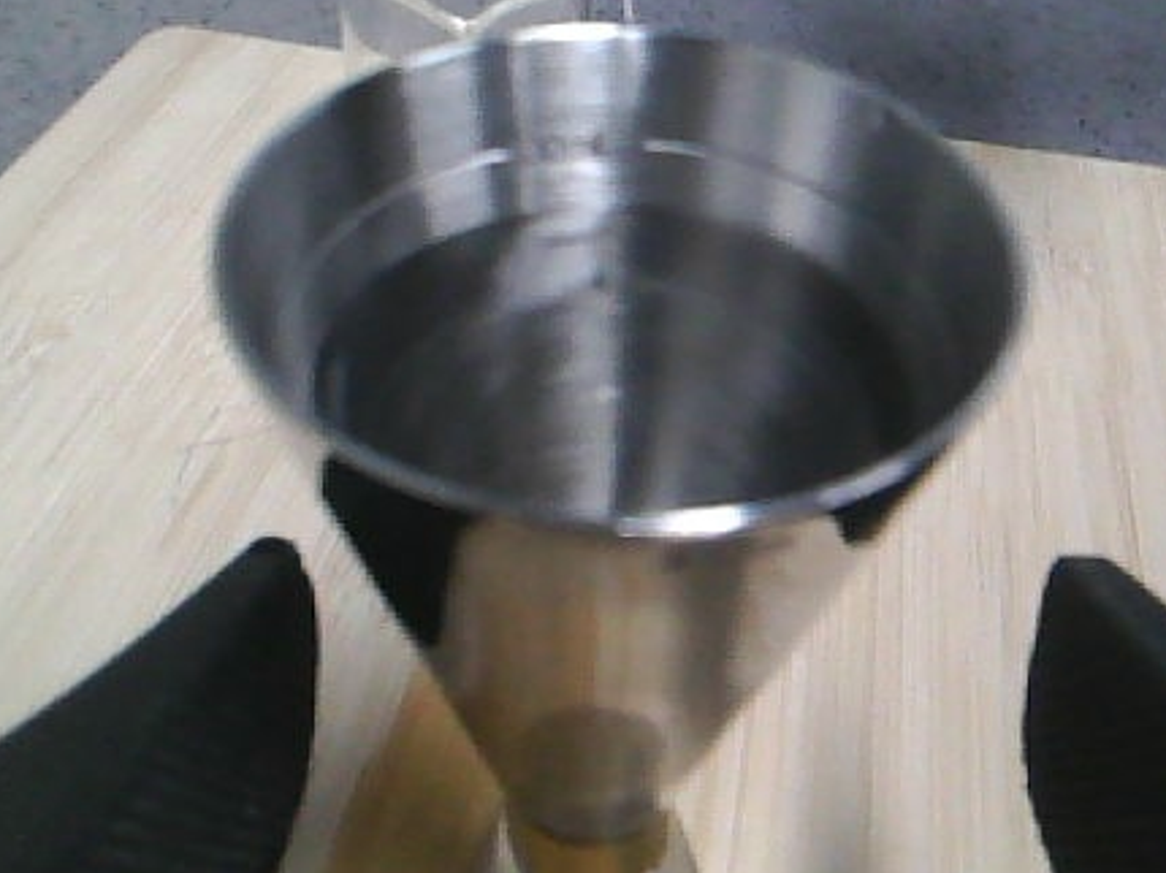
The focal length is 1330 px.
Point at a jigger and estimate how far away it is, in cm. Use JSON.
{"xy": [619, 315], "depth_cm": 10.7}
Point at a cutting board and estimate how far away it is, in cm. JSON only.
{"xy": [47, 448], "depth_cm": 21.2}
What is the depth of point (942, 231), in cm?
9.1
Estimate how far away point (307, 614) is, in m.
0.109
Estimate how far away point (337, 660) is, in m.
0.186
